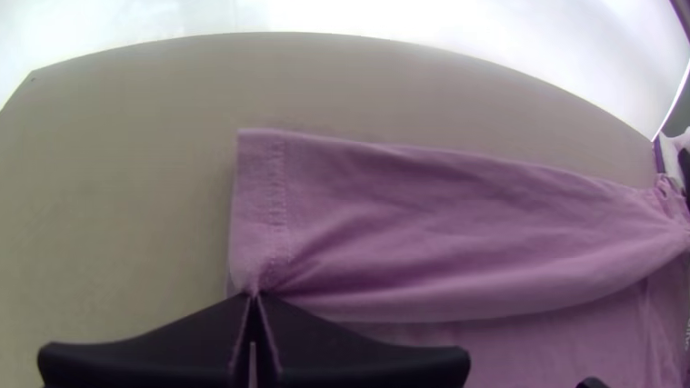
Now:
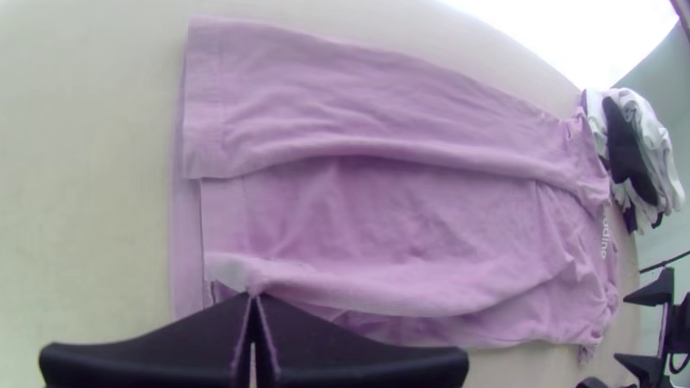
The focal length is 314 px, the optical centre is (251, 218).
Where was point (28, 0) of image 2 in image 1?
[36, 107]
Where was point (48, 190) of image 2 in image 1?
out of view
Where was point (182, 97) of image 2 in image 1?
hidden
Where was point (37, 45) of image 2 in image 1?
[35, 185]
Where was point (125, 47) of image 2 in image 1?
[144, 209]
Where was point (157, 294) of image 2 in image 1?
out of view
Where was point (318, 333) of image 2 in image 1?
on the gripper
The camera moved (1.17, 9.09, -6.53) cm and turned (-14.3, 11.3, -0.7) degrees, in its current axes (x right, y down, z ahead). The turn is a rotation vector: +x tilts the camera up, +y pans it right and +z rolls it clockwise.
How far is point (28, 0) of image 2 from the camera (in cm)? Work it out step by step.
Match in image 1: (36, 107)
Lens distortion: too large to triangulate
Estimated depth ~ 22.4 cm
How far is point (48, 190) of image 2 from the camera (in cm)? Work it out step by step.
Match in image 1: out of view, so can't triangulate
Estimated depth ~ 16.7 cm
